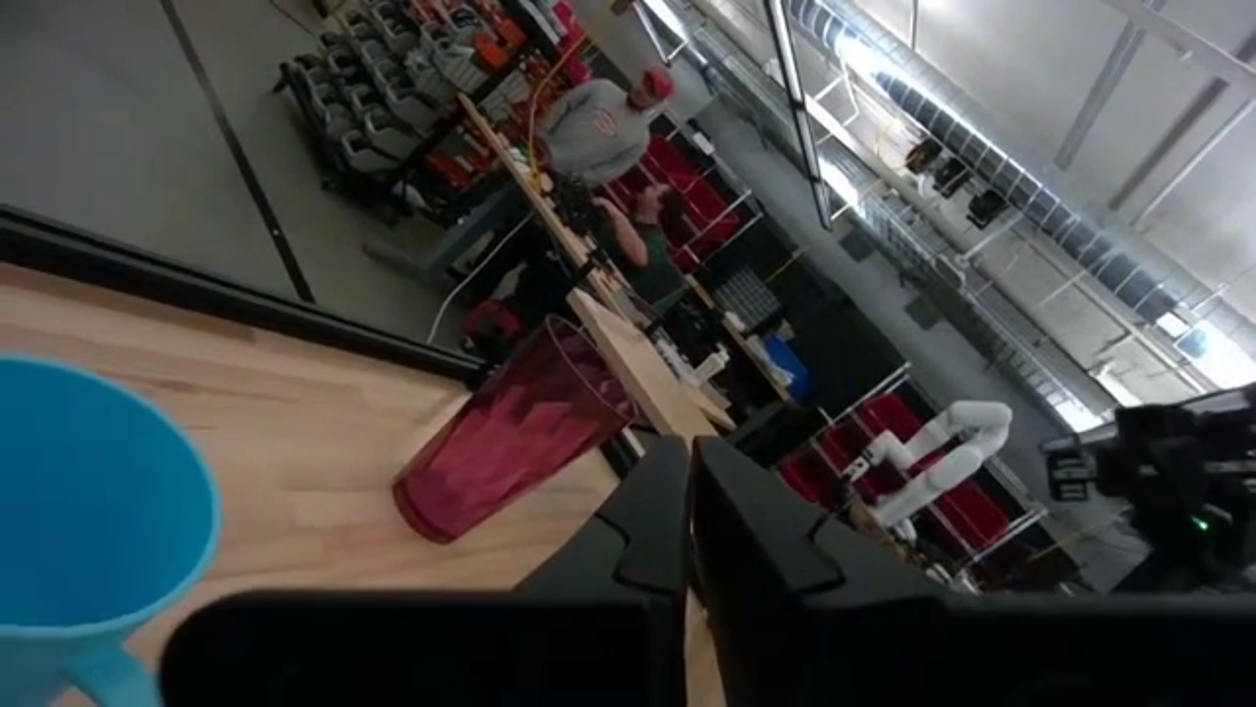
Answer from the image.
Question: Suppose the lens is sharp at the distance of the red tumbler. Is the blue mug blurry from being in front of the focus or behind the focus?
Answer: in front of the focus

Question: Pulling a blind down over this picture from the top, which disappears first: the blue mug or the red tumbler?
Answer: the red tumbler

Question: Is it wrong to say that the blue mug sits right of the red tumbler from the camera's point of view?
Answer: yes

